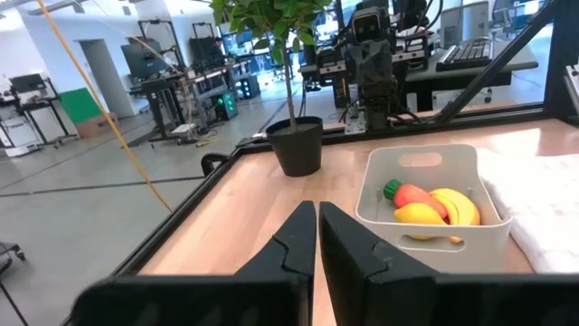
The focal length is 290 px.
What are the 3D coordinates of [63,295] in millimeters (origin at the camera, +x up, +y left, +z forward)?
(-768, 1351, 1717)

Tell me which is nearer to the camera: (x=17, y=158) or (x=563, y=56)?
(x=563, y=56)

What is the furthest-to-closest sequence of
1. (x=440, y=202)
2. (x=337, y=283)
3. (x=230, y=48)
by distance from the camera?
(x=230, y=48), (x=440, y=202), (x=337, y=283)

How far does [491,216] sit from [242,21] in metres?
0.458

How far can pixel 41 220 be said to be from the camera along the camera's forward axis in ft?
9.108

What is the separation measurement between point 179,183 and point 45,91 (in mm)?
4158

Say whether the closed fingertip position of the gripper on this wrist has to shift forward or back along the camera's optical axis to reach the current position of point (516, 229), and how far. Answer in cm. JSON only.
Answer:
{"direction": "forward", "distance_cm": 20.8}

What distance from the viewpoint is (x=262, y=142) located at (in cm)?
80.7

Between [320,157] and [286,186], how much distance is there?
100 millimetres

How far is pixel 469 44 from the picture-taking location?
1166mm

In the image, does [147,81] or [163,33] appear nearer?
[147,81]

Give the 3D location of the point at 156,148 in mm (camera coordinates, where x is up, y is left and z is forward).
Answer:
(266, 2022, 4349)

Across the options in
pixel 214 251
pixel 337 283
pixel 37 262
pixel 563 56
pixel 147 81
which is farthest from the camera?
pixel 147 81

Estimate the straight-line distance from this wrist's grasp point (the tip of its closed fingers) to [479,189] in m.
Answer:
0.329

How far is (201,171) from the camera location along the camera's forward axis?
3080 millimetres

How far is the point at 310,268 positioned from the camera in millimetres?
62

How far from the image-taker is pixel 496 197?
37.0 cm

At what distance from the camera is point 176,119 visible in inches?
174.93

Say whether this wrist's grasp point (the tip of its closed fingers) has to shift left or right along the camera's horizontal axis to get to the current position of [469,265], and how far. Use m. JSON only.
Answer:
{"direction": "right", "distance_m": 0.156}

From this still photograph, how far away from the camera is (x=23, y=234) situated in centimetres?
258.3

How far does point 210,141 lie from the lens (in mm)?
3867

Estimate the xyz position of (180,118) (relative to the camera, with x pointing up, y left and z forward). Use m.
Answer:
(0.730, 1.703, 4.472)

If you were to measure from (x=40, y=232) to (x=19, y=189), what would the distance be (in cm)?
188.3

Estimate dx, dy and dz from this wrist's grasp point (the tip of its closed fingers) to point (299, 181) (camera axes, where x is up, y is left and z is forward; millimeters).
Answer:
(-12, -6, 466)

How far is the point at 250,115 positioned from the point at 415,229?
15.135 feet

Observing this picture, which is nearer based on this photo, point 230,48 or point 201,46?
point 201,46

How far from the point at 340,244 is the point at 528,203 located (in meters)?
0.383
